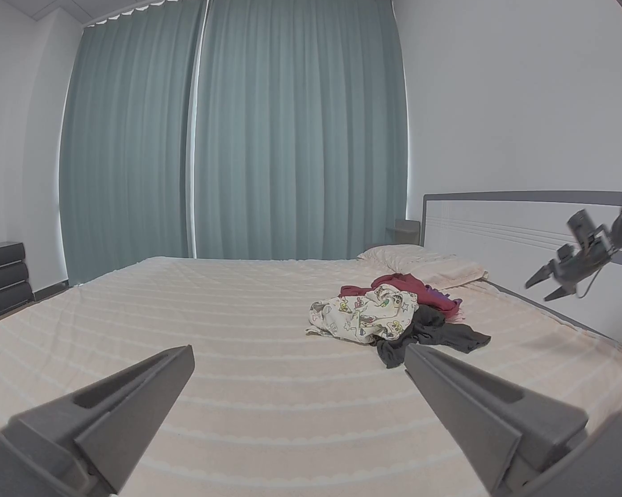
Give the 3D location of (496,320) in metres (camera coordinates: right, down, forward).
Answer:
(0.648, 0.259, 0.667)

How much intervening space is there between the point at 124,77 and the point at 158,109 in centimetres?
58.8

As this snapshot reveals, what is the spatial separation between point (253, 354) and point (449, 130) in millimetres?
1583

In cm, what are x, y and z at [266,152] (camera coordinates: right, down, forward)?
(-34.2, -74.8, 169.7)

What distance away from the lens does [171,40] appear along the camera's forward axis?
4.538 ft

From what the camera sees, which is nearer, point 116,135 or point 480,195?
point 480,195

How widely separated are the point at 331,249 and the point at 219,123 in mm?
1371

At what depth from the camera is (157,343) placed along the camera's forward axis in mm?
537

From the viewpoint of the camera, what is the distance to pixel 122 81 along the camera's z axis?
1.405m

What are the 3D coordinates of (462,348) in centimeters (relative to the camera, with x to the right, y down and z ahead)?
(40.7, 26.9, 53.3)

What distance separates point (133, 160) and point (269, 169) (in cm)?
121.4

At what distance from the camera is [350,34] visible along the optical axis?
5.090 ft

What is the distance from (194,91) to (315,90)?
100.3cm

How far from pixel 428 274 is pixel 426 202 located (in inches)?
29.74

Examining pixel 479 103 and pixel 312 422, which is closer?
pixel 312 422

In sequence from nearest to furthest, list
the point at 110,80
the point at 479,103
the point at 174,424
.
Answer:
1. the point at 174,424
2. the point at 479,103
3. the point at 110,80

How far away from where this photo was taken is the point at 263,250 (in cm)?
184.3

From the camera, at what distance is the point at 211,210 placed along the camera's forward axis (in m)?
1.735

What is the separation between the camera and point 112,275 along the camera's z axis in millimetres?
1026

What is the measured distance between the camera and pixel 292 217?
1.815 metres

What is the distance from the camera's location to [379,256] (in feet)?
4.677

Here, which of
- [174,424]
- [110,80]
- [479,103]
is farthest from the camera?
[110,80]

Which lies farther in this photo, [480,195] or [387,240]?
[387,240]
